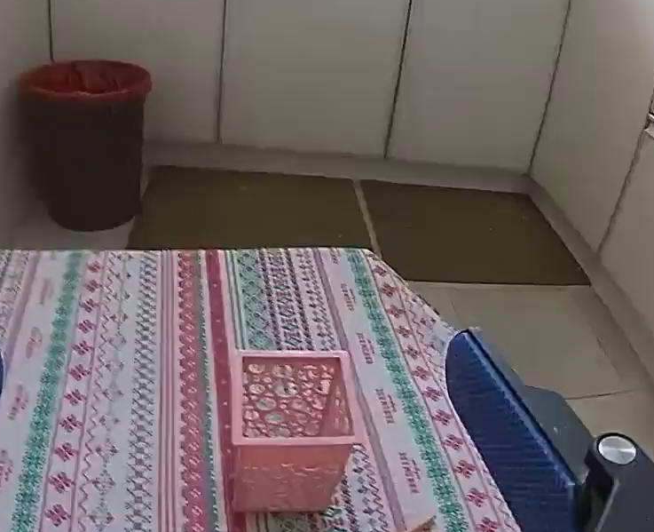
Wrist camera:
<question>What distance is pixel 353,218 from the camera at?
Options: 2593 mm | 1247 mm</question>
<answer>1247 mm</answer>
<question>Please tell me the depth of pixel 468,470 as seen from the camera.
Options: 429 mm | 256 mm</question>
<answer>429 mm</answer>
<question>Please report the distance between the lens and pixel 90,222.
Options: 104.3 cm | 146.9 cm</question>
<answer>104.3 cm</answer>
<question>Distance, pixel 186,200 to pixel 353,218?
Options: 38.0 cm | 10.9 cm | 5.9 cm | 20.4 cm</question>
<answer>38.0 cm</answer>
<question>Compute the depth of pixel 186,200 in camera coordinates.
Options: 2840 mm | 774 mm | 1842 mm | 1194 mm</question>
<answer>1194 mm</answer>
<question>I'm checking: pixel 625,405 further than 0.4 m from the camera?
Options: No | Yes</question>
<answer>Yes</answer>
